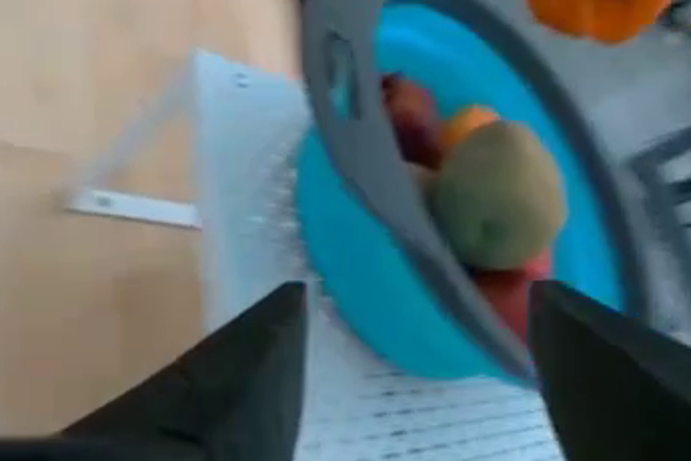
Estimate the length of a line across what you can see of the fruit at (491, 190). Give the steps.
True span ≈ 4.8 cm
Edge pixels: (459, 147), (539, 253)
Apparent span = √((539 − 459)² + (253 − 147)²) = 133 px
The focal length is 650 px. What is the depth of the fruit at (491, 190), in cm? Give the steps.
Distance = focal length × true span ÷ apparent span = 650 × 4.8 ÷ 133 = 23.5 cm
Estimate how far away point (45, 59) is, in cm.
38.6
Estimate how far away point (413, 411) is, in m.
0.276
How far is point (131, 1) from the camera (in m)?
0.457
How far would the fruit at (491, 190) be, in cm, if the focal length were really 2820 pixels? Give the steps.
Distance = focal length × true span ÷ apparent span = 2820 × 4.8 ÷ 133 = 101.8 cm
